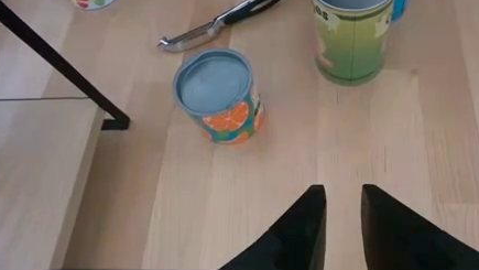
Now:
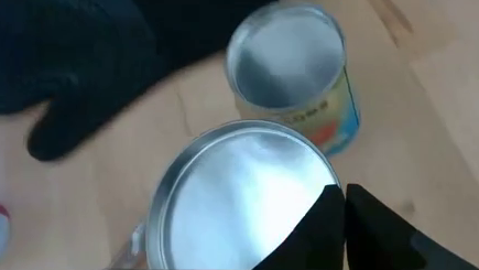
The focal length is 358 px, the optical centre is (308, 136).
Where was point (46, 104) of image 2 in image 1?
out of view
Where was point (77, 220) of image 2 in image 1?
[174, 3]
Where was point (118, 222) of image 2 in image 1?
[204, 13]
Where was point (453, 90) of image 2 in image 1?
[475, 18]
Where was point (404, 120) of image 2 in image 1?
[434, 23]
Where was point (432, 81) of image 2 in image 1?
[464, 8]
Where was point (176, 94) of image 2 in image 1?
out of view
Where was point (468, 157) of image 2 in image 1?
[468, 58]
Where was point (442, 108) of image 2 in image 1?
[463, 25]
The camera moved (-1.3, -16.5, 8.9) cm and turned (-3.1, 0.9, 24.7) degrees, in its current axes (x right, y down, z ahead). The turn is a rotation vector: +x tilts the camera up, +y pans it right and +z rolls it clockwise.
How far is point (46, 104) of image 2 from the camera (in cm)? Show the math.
Match in image 1: out of view, so can't triangulate
Depth: about 34.9 cm
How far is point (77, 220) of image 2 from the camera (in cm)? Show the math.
Match in image 1: (174, 3)
Lens distortion: small
Without the rotation = (174, 3) rotated by (3.1, -0.9, -24.7) degrees = (117, 52)
Shift in y = 52 - 220 = -168 px
Pixels from centre = 52 - 136 = -84 px
Depth = (focal length * move down - pixels from centre * move ahead) / shift = (358 * (-16.5) - (-84) * 8.9) / (-168) = (-5907 - (-747.6)) / (-168) = -5159.4 / (-168) = 30.7 cm
